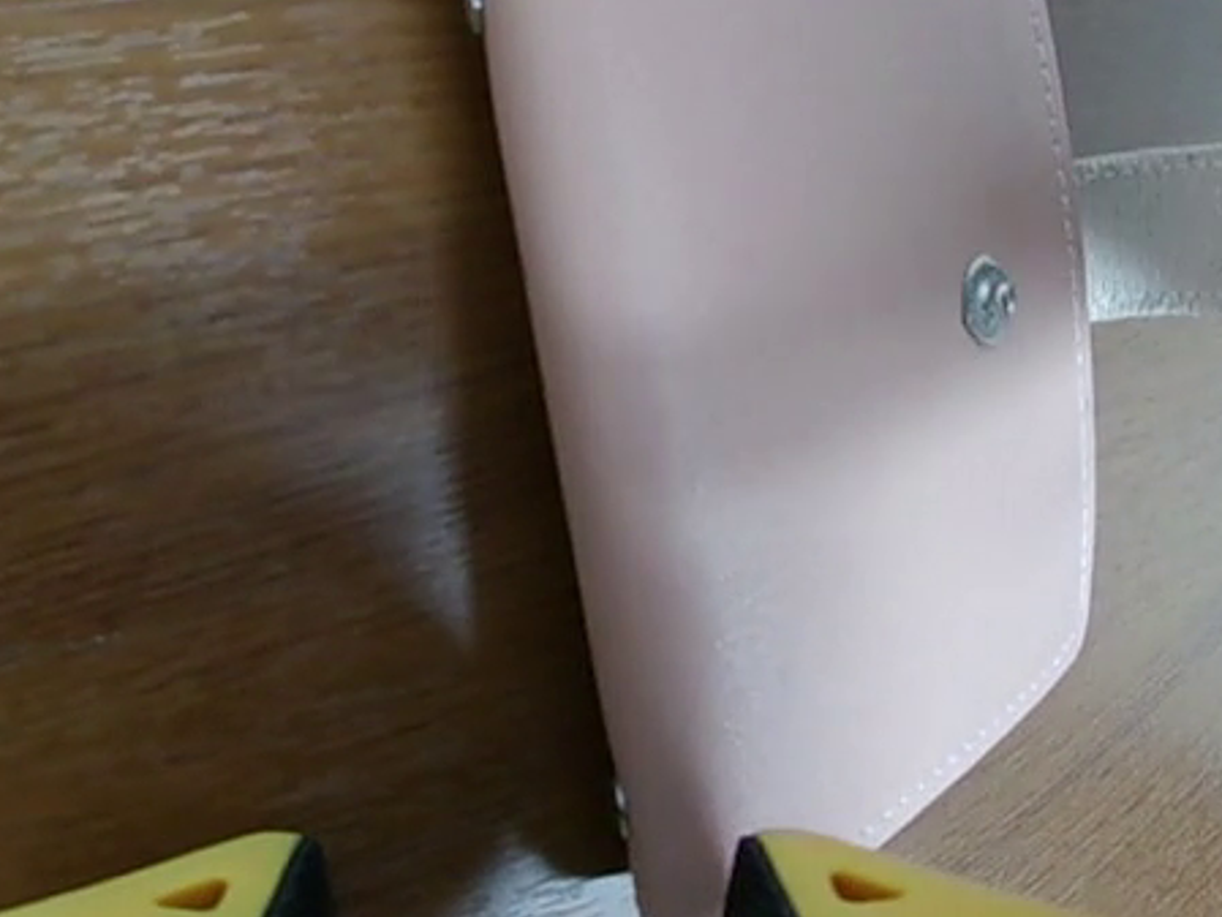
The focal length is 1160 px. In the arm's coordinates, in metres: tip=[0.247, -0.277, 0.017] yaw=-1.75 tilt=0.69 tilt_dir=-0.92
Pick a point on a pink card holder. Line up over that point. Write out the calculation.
Pink card holder: at (801, 197)
Going straight down, the gripper lands at: (507, 811)
Error right in the picture: about 0.021 m
Error up in the picture: about 0.057 m
Picture right, in the arm's axes = (cos(yaw), sin(yaw)) = (cos(-1.75), sin(-1.75)) = (-0.178, -0.984)
Picture up, in the arm's axes = (-sin(yaw), cos(yaw)) = (0.984, -0.178)
Move = error right * picture right + error up * picture up = 0.021 * (-0.178, -0.984) + 0.057 * (0.984, -0.178) = (0.052, -0.031) m
Goal = tip + move = (0.247, -0.277) + (0.052, -0.031) = (0.299, -0.308) m
Distance to move = sqrt(0.052^2 + (-0.031)^2) = 0.061 m
Already lined up (within 0.02 m)? 0.061 >= 0.02, so no
